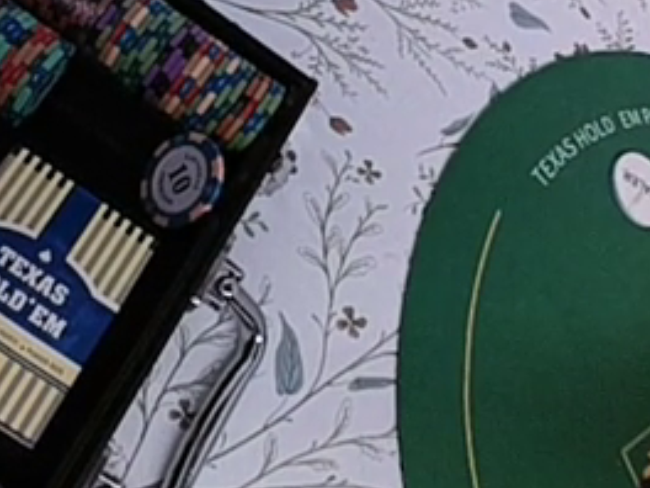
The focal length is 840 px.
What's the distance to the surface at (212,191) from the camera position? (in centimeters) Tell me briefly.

The surface at (212,191) is at a depth of 31.7 centimeters.

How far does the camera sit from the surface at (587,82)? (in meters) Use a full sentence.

From where the picture was taken, the surface at (587,82) is about 0.495 meters away.

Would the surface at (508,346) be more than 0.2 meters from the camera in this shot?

yes

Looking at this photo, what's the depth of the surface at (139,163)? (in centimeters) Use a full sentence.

In camera coordinates, the surface at (139,163) has a depth of 33.8 centimeters.

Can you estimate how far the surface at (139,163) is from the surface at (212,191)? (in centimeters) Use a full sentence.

The actual distance between the surface at (212,191) and the surface at (139,163) is close to 4.2 centimeters.

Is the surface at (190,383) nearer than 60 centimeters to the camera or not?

yes

